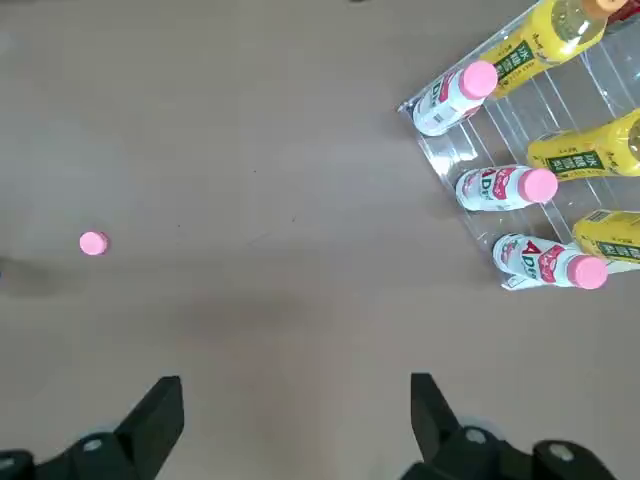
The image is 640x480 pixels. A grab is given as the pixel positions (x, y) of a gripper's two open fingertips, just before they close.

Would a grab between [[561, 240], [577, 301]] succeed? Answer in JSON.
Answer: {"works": true}

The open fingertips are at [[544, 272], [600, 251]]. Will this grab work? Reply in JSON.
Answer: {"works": true}

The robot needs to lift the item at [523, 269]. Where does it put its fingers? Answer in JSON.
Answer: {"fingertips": [[559, 290], [576, 243]]}

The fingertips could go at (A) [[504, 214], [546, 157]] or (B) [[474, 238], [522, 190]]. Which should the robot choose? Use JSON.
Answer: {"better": "A", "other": "finger_hits_object"}

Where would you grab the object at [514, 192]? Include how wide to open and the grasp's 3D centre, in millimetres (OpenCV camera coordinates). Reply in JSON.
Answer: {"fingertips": [[513, 157], [529, 218]], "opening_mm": 77, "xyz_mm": [242, -65, 465]}

